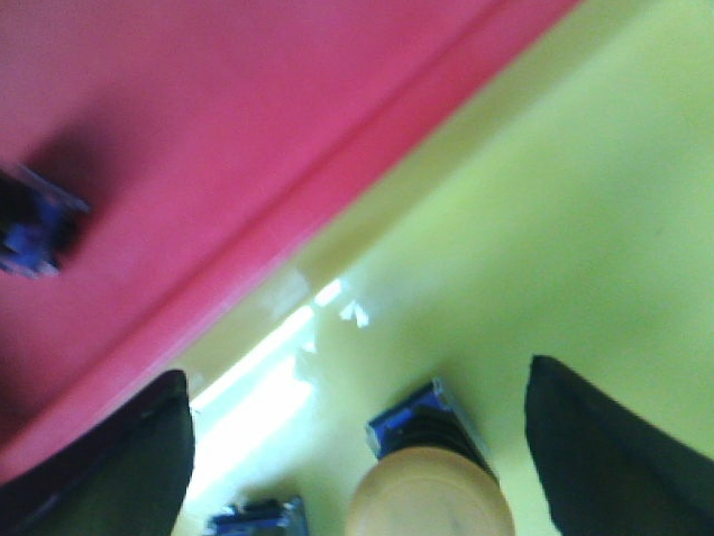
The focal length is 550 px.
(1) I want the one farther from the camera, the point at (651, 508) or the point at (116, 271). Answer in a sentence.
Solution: Between the point at (651, 508) and the point at (116, 271), the object deeper in the scene is the point at (116, 271).
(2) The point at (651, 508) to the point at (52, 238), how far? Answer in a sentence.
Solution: distance from the point at (651, 508) to the point at (52, 238) is roughly 7.7 inches
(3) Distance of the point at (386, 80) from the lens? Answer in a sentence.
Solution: The depth of the point at (386, 80) is 7.8 inches.
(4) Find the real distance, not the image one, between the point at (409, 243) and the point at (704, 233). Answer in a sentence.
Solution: As the crow flies, the point at (409, 243) to the point at (704, 233) is 3.8 inches.
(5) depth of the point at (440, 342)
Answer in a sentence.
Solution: The point at (440, 342) sits 7.7 inches from the camera.
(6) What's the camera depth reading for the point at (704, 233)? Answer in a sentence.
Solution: The point at (704, 233) has a depth from the camera of 7.3 inches.
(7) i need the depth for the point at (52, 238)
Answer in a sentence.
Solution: The camera is separated from the point at (52, 238) by 7.7 inches.
